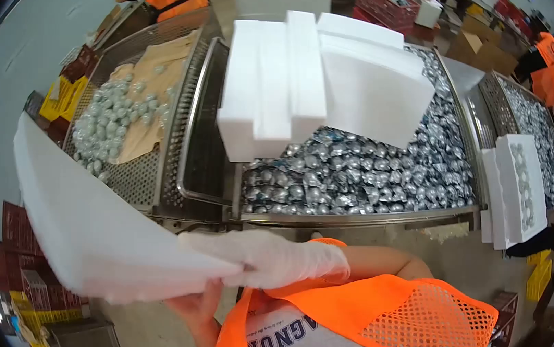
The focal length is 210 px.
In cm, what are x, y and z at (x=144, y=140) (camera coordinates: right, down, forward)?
(-53.1, -12.7, 71.4)

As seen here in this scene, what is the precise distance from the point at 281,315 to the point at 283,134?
35.7 cm

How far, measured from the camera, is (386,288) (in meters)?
0.208

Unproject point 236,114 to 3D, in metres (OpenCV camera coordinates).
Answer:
(-0.083, -0.120, 0.415)

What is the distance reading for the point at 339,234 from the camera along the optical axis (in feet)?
4.481

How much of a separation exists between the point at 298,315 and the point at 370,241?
4.194 ft

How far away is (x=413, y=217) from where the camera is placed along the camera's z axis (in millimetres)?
578

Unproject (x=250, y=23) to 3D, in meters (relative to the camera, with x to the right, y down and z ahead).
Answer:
(-0.082, -0.433, 0.495)

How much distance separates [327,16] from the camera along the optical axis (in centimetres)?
68.2

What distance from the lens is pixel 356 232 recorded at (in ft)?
4.263

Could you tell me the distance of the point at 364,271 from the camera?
0.975 feet

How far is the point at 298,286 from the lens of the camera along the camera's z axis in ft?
0.977

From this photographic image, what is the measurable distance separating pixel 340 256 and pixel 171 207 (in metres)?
0.486

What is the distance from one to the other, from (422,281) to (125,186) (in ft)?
3.051

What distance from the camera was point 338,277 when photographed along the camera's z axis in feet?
0.909

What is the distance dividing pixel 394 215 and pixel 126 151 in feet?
3.443

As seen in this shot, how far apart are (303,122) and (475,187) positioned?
746mm

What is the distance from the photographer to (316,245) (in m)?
0.277
